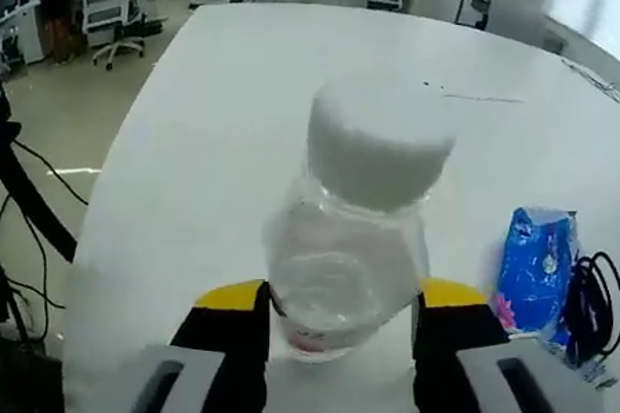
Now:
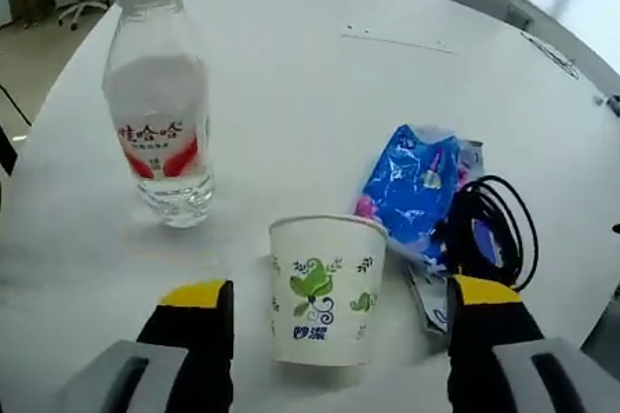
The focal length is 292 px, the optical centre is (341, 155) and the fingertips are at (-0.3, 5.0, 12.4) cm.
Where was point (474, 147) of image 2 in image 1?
[570, 217]
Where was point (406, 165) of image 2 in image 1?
[526, 251]
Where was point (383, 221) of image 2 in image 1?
[515, 315]
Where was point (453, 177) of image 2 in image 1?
[567, 259]
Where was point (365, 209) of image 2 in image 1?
[501, 306]
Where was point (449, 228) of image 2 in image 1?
[570, 313]
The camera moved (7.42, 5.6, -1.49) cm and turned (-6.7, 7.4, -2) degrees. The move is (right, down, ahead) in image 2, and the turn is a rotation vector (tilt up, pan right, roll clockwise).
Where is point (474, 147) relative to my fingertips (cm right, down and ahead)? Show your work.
Same point in image 1: (570, 217)
Lens distortion: too large to triangulate
Depth ~ 30.5 cm
Right of the camera ~ 15.0 cm
Down from the camera ~ -1.0 cm
Offset = (right, down, depth) - fingertips = (15.0, -1.0, 30.5) - (-0.3, 5.0, 12.4) = (15.3, -6.0, 18.1) cm
Between the fingers? no
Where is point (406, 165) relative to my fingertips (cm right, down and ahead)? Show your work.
Same point in image 1: (526, 251)
Lens distortion: too large to triangulate
Depth ~ 25.0 cm
Right of the camera = (x - centre x) * depth / focal length = (406 - 341) * 25.0 / 292 = 5.6 cm
Down from the camera = (y - centre y) * depth / focal length = (165 - 155) * 25.0 / 292 = 0.9 cm
Offset = (right, down, depth) - fingertips = (5.6, 0.9, 25.0) - (-0.3, 5.0, 12.4) = (5.9, -4.1, 12.6) cm
Between the fingers? no
